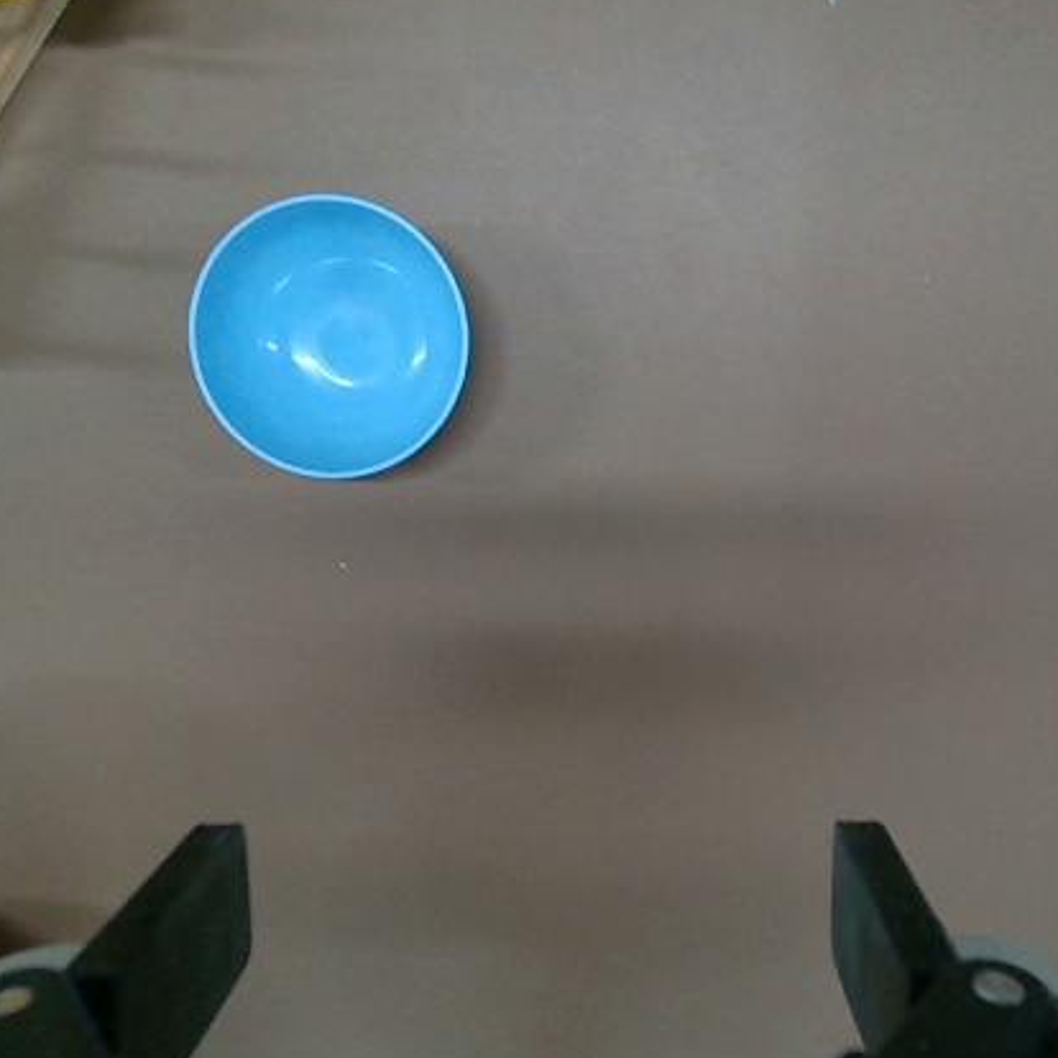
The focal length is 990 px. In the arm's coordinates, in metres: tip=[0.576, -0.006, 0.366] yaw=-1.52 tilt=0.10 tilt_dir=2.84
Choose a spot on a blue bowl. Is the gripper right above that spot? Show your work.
Blue bowl: at (328, 315)
Spot straight below the gripper: (610, 461)
Error right in the image ≈ -0.143 m
Error up in the image ≈ 0.079 m
Image right, in the arm's axes = (cos(yaw), sin(yaw)) = (cos(-1.52), sin(-1.52)) = (0.051, -0.999)
Image up, in the arm's axes = (-sin(yaw), cos(yaw)) = (0.999, 0.051)
Move = error right · image right + error up · image up = -0.143 · (0.051, -0.999) + 0.079 · (0.999, 0.051) = (0.072, 0.147) m
Target = tip + move = (0.576, -0.006) + (0.072, 0.147) = (0.648, 0.141) m
Distance to move = √(0.072² + 0.147²) = 0.164 m
Lined up (within 0.02 m)? 0.164 ≥ 0.02, so no
